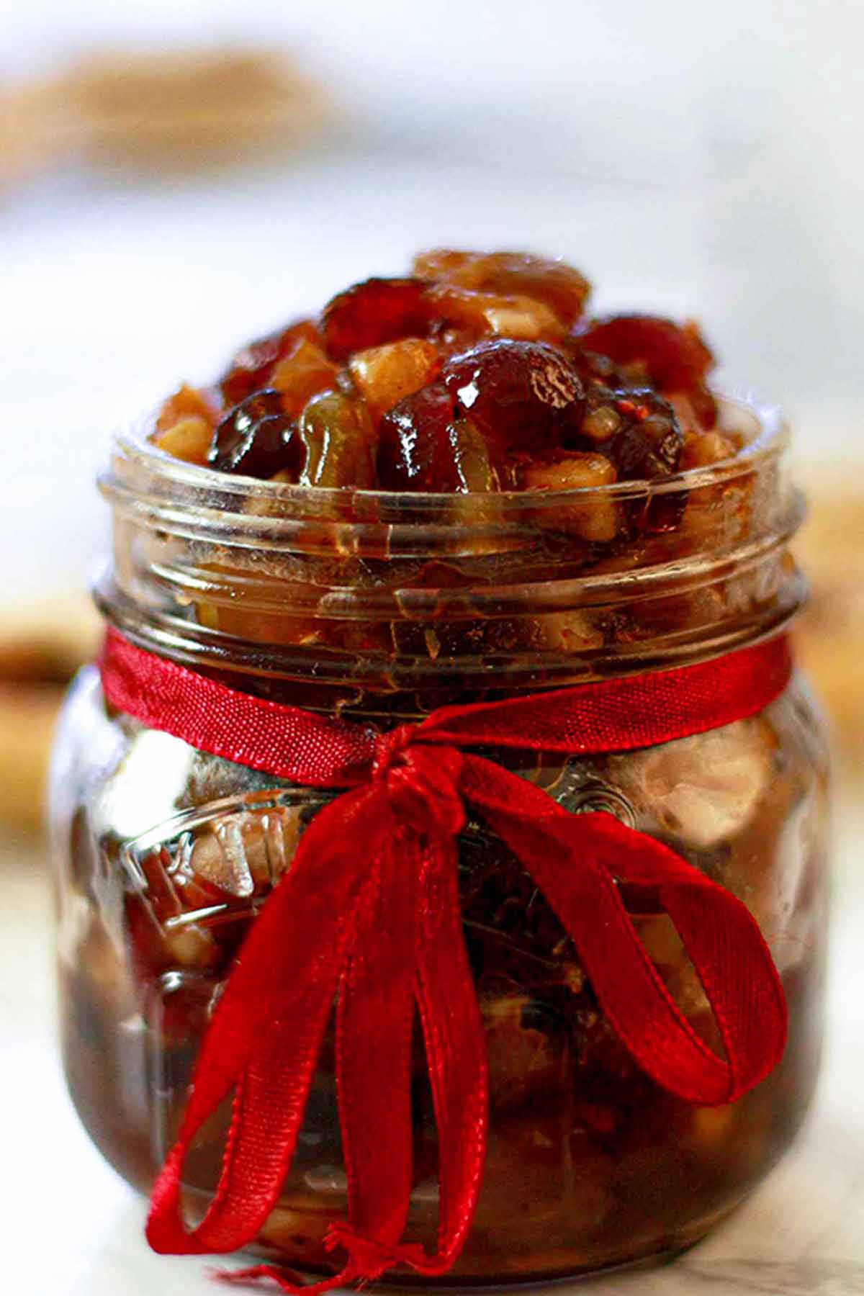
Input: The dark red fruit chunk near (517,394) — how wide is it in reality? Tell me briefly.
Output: The estimated width of the dark red fruit chunk near (517,394) is 1.1 centimeters.
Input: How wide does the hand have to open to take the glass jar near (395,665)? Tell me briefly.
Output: The estimated width of the glass jar near (395,665) is 7.8 centimeters.
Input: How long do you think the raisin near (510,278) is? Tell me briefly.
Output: The longest visible dimension of the raisin near (510,278) is 1.9 centimeters.
